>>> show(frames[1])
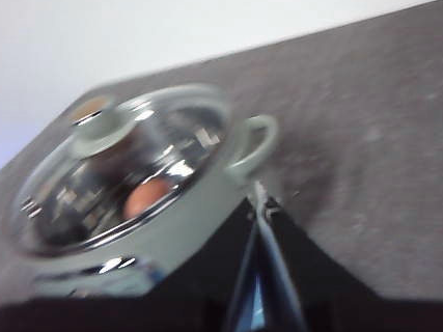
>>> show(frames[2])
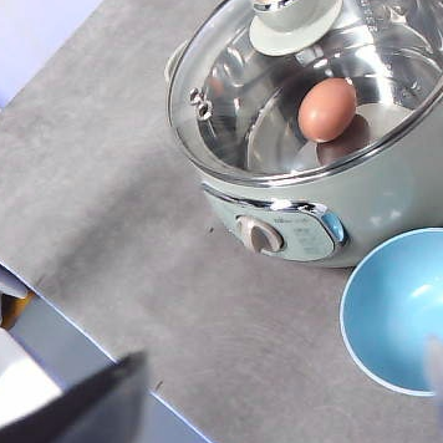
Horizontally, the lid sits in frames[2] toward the right.
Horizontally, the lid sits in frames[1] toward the left.
